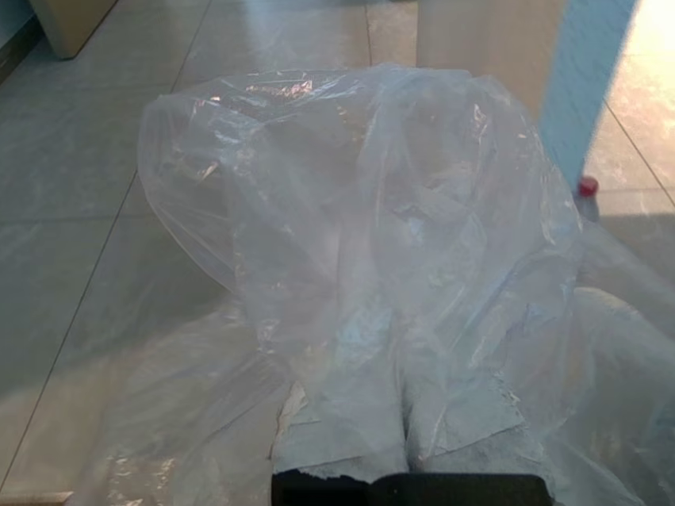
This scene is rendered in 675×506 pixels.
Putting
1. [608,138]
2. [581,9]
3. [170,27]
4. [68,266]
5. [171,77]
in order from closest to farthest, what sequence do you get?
1. [581,9]
2. [68,266]
3. [608,138]
4. [171,77]
5. [170,27]

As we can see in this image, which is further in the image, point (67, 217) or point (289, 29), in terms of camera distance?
point (289, 29)

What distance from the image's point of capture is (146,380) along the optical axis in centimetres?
85.5

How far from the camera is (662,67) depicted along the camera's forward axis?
1.488 metres

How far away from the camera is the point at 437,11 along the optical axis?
643 mm

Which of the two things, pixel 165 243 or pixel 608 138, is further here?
pixel 608 138

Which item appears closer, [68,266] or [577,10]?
[577,10]

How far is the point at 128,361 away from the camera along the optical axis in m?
0.895

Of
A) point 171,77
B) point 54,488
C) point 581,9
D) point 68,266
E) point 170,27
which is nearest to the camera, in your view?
point 581,9

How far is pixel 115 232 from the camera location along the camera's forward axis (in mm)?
1128

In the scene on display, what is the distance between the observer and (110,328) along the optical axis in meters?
0.945

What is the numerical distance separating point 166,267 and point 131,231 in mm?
155

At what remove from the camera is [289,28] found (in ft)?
5.926

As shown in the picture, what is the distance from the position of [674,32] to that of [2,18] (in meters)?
2.196

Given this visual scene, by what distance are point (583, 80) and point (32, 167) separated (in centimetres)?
139.1

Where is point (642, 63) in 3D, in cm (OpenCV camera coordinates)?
(89.5, -55.5, 150.9)

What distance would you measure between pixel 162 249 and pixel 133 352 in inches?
9.93

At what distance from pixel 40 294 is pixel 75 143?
0.549 m

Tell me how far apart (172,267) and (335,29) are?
113.4 cm

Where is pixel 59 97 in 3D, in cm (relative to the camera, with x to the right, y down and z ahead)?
(-85.1, -47.5, 157.5)

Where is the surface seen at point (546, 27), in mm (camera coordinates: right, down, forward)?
(113, -123, 281)

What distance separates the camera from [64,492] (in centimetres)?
74.2

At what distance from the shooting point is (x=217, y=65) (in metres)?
1.644
